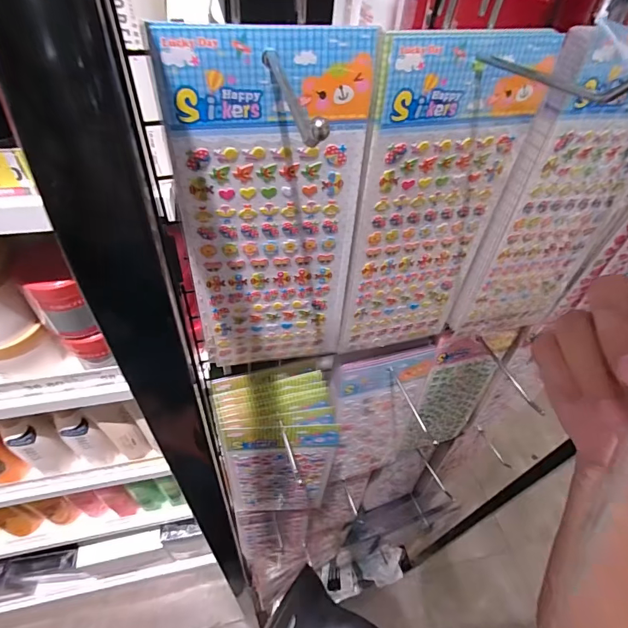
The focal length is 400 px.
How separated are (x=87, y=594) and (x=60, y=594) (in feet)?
0.241

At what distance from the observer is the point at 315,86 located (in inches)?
7.58

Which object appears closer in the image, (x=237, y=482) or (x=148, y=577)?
(x=237, y=482)

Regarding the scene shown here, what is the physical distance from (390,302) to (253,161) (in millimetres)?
163

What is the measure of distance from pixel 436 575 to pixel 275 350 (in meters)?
1.344

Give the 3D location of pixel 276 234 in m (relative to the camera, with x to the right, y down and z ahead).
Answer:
(-0.023, -0.049, 0.250)

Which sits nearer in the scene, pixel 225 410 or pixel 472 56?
pixel 472 56

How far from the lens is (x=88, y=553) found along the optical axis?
1094mm

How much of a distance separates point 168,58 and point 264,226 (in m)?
0.096

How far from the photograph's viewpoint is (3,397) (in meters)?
0.533

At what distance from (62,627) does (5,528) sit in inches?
21.75

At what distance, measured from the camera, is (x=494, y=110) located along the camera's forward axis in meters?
0.227

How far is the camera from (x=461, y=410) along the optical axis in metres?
0.546

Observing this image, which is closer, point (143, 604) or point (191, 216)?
point (191, 216)

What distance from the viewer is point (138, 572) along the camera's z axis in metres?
1.246

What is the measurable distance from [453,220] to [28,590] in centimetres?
155.0

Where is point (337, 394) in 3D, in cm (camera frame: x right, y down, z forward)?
(2.5, 8.3, 41.7)

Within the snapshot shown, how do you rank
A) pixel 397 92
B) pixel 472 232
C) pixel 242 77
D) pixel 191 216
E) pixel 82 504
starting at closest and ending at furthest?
pixel 242 77 → pixel 397 92 → pixel 191 216 → pixel 472 232 → pixel 82 504

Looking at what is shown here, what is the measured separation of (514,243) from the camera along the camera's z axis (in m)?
0.306

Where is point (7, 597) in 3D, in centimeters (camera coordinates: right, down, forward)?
(-87.5, 80.9, 115.4)

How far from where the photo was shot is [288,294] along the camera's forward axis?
288mm

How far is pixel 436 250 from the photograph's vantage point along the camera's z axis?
298 millimetres

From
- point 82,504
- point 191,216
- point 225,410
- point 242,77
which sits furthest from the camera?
point 82,504
